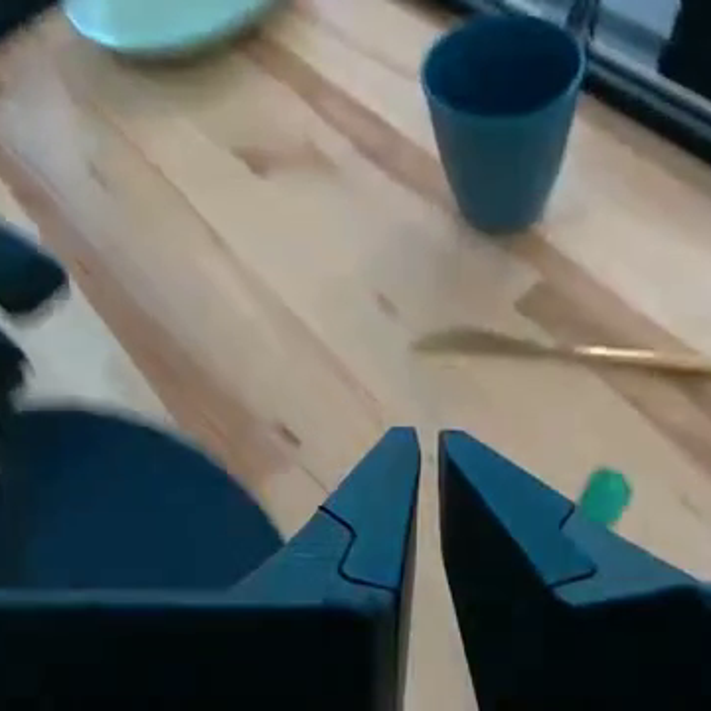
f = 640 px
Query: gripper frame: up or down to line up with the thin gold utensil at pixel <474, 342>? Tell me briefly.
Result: You'd move down.
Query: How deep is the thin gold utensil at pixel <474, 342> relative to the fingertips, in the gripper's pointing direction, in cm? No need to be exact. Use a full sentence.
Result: The fingertips would come level with the thin gold utensil at pixel <474, 342> after a forward move of 25 cm.
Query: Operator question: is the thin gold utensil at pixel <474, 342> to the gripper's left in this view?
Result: no
